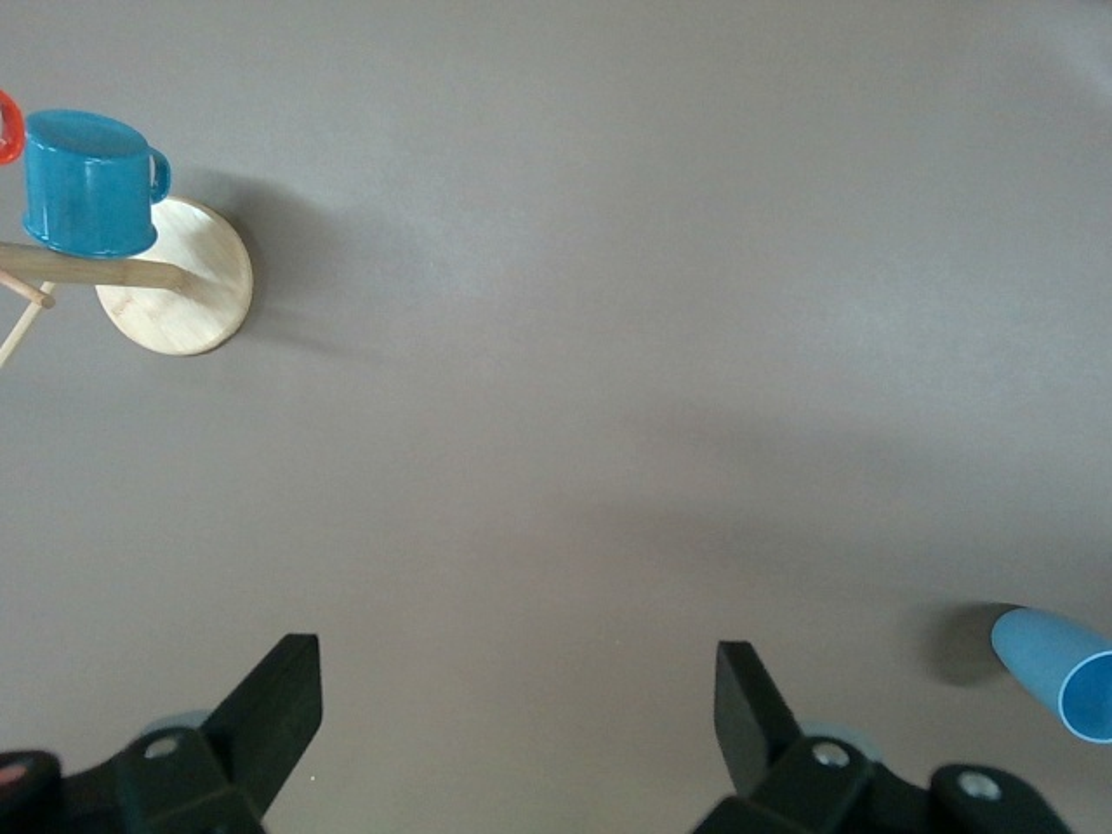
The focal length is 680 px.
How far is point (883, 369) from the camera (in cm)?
58.4
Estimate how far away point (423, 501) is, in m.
0.605
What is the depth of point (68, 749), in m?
0.645
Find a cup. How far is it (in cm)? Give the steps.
Pixel: (98, 178)
Opposite edges: (97, 115), (97, 258)
Size in the image = 258 - 115 = 143 px
Real size: about 8.9 cm
Distance = focal length * real size / size in the image = 680 * 8.9 / 143 = 42.3 cm
